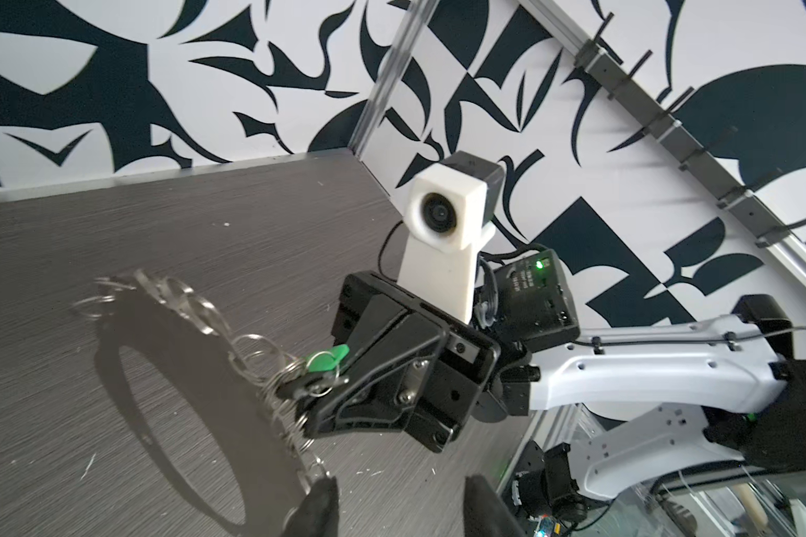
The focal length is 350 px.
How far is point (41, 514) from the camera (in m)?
0.320
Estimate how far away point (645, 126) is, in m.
0.554
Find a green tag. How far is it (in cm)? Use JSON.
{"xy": [324, 361], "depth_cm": 15.4}
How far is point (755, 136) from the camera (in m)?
0.503
